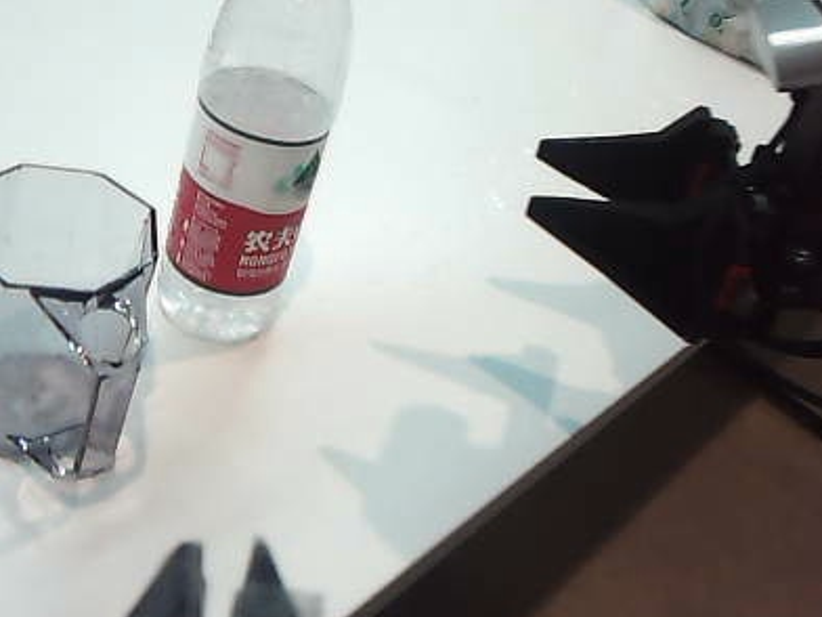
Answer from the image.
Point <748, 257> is 15.0 centimetres above the table.
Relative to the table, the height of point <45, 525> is 0.0 centimetres.
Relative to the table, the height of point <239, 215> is 8.0 centimetres.
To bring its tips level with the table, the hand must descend 25.4 centimetres.
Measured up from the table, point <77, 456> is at 1.6 centimetres.
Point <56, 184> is 9.8 centimetres above the table.
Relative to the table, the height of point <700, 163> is 15.1 centimetres.
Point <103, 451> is 1.7 centimetres above the table.
